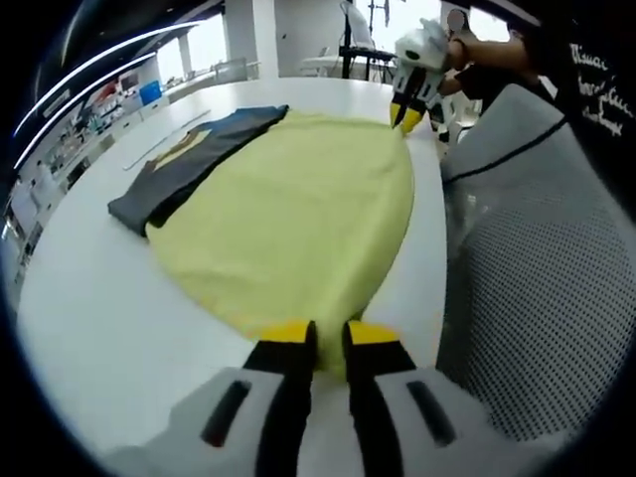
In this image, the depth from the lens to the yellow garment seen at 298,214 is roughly 18.7 centimeters.
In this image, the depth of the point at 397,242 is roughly 16.8 centimeters.
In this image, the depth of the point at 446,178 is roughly 23.3 centimeters.
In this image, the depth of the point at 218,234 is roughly 17.2 centimeters.
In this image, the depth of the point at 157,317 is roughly 12.0 centimeters.
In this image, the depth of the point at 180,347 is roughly 10.9 centimeters.
